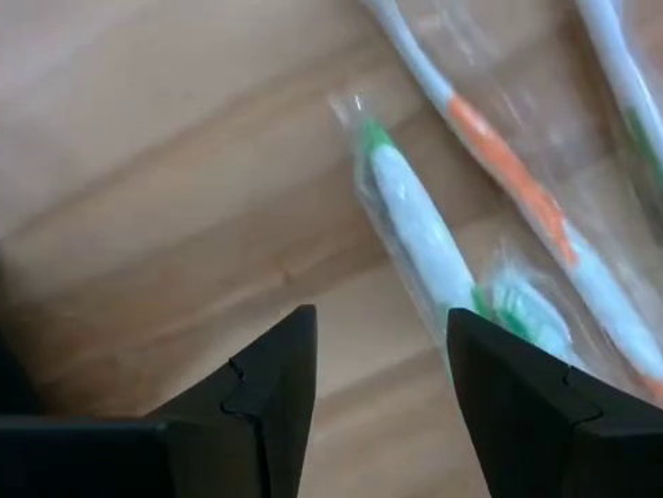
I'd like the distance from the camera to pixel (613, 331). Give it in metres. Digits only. 0.139
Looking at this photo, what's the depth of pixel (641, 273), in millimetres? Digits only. 138
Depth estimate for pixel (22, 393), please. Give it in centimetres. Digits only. 14.5
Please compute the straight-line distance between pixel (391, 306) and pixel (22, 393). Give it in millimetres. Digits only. 123
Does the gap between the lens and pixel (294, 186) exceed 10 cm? yes
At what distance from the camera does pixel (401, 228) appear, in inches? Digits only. 5.5
